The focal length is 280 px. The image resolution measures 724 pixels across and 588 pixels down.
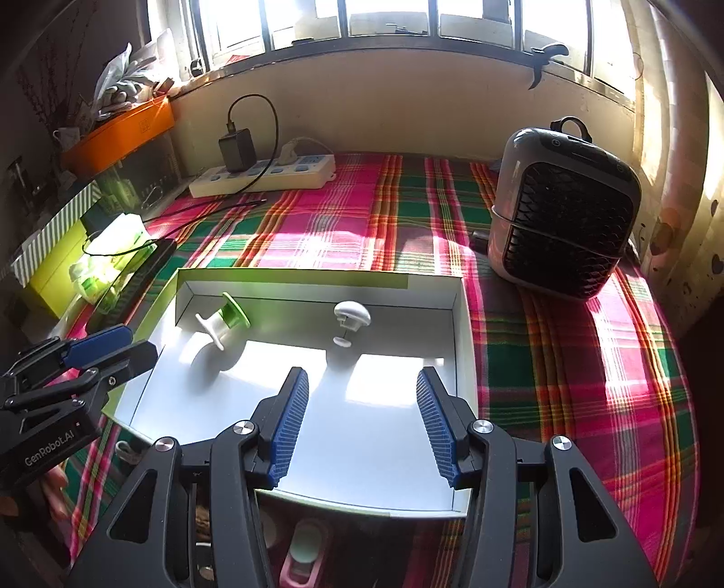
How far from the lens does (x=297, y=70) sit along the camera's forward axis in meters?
0.341

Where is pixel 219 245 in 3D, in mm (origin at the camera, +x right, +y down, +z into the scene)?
(-165, -68, 293)

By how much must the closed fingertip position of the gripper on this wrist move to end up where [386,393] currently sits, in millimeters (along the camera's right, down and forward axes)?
(16, 20, 39)

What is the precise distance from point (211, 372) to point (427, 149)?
1.499 feet

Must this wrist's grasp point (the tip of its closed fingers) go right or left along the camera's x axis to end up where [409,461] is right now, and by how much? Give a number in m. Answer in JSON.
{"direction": "right", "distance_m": 0.027}

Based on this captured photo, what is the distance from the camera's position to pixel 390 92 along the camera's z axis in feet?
1.161

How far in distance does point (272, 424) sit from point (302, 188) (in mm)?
349

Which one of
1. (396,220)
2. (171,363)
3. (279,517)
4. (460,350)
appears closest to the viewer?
(279,517)

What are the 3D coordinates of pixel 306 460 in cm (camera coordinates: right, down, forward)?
(-3.1, 9.2, 14.3)

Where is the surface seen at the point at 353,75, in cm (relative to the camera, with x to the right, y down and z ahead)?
(-1.1, -36.9, 34.0)

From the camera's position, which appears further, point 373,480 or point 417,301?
point 417,301

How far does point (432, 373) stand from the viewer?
11.1 cm

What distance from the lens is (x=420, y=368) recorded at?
0.178 m

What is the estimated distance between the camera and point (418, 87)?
0.337 meters

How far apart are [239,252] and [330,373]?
0.180 metres

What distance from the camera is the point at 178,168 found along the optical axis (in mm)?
465

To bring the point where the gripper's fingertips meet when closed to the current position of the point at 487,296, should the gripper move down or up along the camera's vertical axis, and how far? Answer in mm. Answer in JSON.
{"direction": "up", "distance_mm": 42}

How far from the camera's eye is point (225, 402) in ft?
0.553

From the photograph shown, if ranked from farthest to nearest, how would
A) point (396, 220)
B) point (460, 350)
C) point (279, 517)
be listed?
1. point (396, 220)
2. point (460, 350)
3. point (279, 517)

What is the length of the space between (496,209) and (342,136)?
1.153 ft

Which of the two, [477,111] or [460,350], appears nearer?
[460,350]

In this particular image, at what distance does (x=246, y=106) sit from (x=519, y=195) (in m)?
0.493

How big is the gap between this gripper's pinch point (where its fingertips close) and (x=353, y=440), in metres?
0.049

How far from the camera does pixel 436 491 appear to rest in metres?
0.125

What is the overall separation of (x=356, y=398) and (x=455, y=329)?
8.3 centimetres

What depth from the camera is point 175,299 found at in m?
0.214
